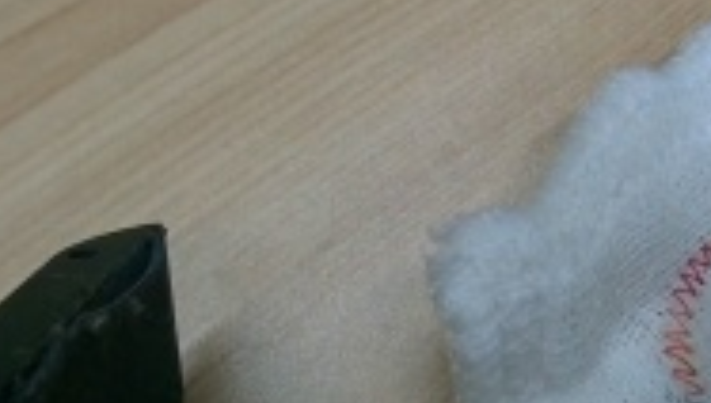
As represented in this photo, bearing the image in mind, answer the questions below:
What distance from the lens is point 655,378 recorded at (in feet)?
0.327

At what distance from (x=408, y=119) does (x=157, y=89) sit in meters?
0.038

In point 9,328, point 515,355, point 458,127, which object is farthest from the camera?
point 458,127

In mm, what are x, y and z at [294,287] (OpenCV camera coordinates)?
(-8, 11, 110)

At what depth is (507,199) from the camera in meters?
0.115

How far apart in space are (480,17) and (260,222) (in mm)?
49

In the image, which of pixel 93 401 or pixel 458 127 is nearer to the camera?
pixel 93 401

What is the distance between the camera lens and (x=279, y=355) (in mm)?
105

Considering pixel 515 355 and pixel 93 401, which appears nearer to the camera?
pixel 93 401

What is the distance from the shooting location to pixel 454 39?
0.130 m

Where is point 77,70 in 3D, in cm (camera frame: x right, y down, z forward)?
(-4.1, -1.9, 13.1)

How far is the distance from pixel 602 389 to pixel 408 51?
0.196ft

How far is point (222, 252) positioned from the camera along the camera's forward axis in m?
0.113

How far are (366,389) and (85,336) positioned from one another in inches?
1.57

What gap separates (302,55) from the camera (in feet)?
0.428

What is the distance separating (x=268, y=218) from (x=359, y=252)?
1.4 centimetres

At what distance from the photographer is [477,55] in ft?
0.421

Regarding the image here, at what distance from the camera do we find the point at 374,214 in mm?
115

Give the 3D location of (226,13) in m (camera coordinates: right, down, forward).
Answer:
(-0.020, -0.029, 0.136)

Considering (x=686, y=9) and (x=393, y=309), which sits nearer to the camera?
(x=393, y=309)

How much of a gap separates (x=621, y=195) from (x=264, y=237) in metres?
0.049

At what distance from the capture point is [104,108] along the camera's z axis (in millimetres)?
127

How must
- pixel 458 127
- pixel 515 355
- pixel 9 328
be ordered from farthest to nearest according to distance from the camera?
pixel 458 127 → pixel 515 355 → pixel 9 328
